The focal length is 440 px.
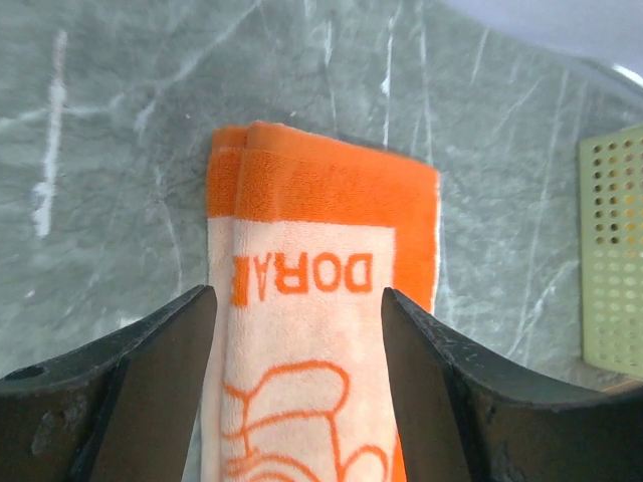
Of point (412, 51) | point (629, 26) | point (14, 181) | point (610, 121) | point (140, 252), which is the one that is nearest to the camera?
point (14, 181)

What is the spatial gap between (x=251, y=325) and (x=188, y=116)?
12.8cm

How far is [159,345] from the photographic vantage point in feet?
0.32

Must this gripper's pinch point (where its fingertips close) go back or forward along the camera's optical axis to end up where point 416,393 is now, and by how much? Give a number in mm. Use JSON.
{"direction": "back", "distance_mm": 49}

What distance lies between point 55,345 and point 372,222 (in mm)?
203

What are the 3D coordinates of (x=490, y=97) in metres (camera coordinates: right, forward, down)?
(0.164, 0.421, -0.138)

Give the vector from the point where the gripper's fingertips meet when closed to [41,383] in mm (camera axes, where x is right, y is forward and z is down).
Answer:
(-36, -82, 4)

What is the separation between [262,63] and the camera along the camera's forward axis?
0.28m

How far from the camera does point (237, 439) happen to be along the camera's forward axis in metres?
0.24

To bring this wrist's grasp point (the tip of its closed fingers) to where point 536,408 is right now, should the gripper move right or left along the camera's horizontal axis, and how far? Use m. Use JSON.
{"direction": "right", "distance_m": 0.032}

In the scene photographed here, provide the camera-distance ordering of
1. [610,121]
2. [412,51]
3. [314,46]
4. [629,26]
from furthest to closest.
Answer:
[610,121] → [629,26] → [412,51] → [314,46]

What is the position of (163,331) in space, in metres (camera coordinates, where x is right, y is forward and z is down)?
(-0.036, 0.099, 0.021)

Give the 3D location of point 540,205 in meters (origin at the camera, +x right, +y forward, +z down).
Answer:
(0.236, 0.469, -0.038)

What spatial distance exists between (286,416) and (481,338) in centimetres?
22.7

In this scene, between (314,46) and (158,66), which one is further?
(314,46)

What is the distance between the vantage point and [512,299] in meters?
0.44

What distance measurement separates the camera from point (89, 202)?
0.23 metres

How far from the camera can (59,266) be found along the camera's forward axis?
0.714ft

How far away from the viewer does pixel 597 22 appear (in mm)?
422

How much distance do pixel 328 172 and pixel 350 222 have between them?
3.8 cm

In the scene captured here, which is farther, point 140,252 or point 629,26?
point 629,26

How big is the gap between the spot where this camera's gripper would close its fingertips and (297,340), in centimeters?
13.1

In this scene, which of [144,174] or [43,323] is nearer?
[43,323]

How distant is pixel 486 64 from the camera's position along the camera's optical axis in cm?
41.8

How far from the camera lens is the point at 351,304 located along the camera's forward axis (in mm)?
296

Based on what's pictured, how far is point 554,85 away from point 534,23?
3.52 inches

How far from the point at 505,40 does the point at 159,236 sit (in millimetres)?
390
